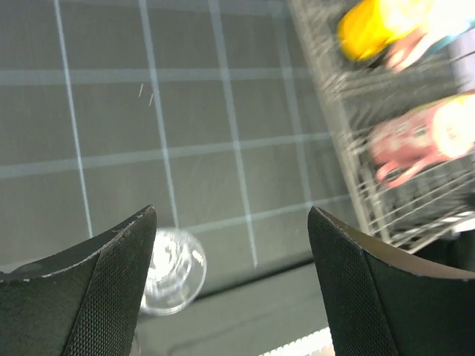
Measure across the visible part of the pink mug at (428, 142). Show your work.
Actual span: about 9.1 cm
Endpoints: (413, 109), (437, 162)
Span in the image = sqrt((437 - 413)^2 + (162 - 109)^2) = 58 px
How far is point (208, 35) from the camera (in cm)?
42.6
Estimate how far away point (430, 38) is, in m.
0.464
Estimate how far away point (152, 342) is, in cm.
36.4
